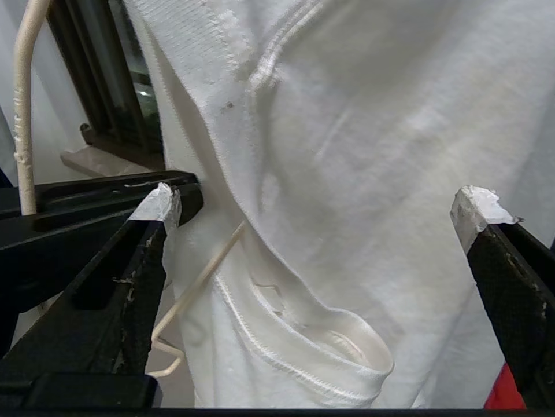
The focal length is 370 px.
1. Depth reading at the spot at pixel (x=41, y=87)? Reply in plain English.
Somewhere near 114.1 centimeters.
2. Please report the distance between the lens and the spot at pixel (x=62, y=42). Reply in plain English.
108.6 centimeters, roughly.
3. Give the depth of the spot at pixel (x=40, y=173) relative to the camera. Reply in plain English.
Maybe 124.5 centimeters.
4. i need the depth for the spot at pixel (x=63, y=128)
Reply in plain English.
It's 123.0 centimeters away.
